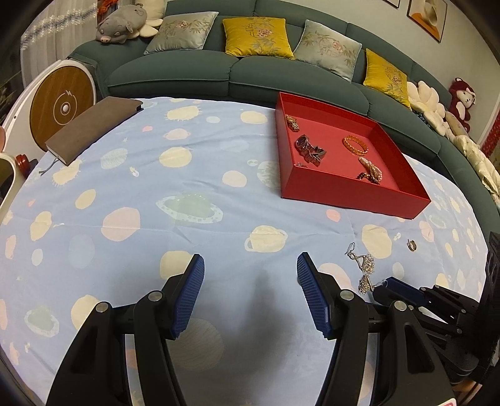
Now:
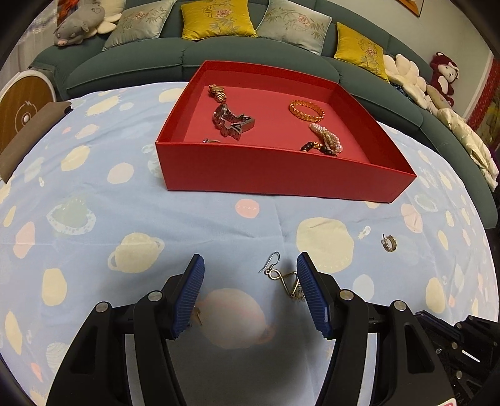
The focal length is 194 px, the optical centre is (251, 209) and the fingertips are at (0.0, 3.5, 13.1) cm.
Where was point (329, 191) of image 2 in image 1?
[376, 208]
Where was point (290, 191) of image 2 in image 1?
[354, 206]
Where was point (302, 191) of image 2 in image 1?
[361, 206]
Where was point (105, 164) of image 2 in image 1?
[215, 168]
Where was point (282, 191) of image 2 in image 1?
[350, 206]
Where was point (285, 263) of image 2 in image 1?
[357, 250]
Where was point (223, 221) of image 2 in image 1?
[322, 222]
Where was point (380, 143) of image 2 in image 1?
[406, 173]
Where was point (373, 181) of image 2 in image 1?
[402, 203]
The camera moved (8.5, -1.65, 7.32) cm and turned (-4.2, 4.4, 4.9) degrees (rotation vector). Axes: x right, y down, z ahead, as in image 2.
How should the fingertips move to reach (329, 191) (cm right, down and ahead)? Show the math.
Same point in image 1: (376, 208)
Lens distortion: too large to triangulate
Depth by eye ≈ 16.3 cm
Right of the camera ≈ 7.0 cm
Down from the camera ≈ -1.6 cm
From the fingertips = (right, down, depth) - fingertips = (7.0, -1.6, 16.3) - (0.0, 3.5, 13.1) = (7.0, -5.1, 3.2) cm
Between the fingers? no
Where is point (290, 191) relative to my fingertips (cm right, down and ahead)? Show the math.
Same point in image 1: (354, 206)
Lens distortion: too large to triangulate
Depth by eye ≈ 16.0 cm
Right of the camera = (x - centre x) · depth / focal length = (290 - 251) · 16.0 / 194 = 3.2 cm
Down from the camera = (y - centre y) · depth / focal length = (191 - 209) · 16.0 / 194 = -1.5 cm
From the fingertips = (right, down, depth) - fingertips = (3.2, -1.5, 16.0) - (0.0, 3.5, 13.1) = (3.2, -5.0, 2.9) cm
Between the fingers? no
